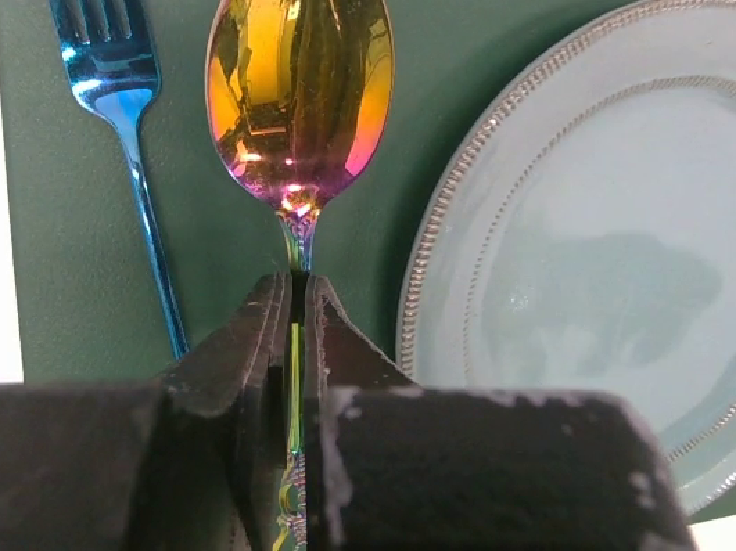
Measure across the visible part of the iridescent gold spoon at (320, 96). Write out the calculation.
Physical size ≈ 4.2 cm
Endpoints: (207, 96), (390, 96)
Apparent size = 390 - 207 = 183 px
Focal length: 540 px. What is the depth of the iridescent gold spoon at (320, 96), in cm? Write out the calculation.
Distance from the camera = focal length * physical size / apparent size = 540 * 4.2 / 183 = 12.4 cm
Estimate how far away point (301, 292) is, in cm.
12.5
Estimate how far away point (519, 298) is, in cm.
19.9
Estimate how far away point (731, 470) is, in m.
0.242
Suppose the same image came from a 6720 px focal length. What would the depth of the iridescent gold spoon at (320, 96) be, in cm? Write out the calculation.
Distance from the camera = focal length * physical size / apparent size = 6720 * 4.2 / 183 = 154.2 cm
